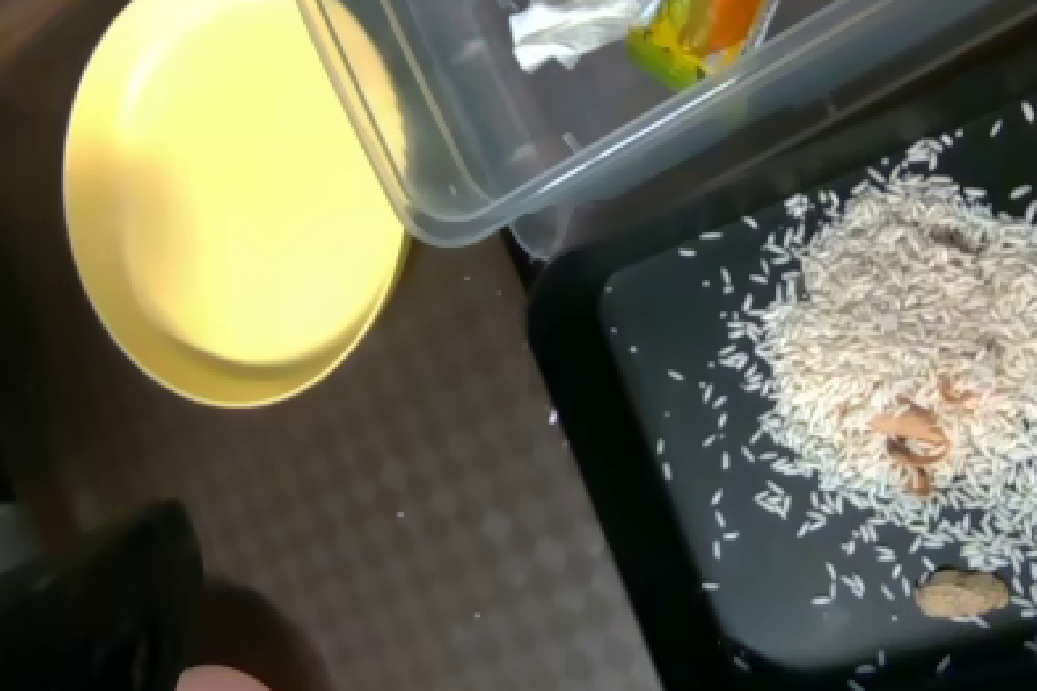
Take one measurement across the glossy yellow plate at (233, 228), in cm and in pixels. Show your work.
True size ≈ 18.1 cm
Edges: (126, 8), (303, 386)
Size in pixels = √((303 − 126)² + (386 − 8)²) = 417 px
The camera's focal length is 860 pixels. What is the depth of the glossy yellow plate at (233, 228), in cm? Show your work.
Distance from the camera = focal length × true size / size in pixels = 860 × 18.1 / 417 = 37.3 cm
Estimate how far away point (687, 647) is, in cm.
30.4
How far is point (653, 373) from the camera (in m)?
0.309
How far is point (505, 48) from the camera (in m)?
0.319
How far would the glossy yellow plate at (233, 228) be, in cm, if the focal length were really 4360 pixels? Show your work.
Distance from the camera = focal length × true size / size in pixels = 4360 × 18.1 / 417 = 189.2 cm
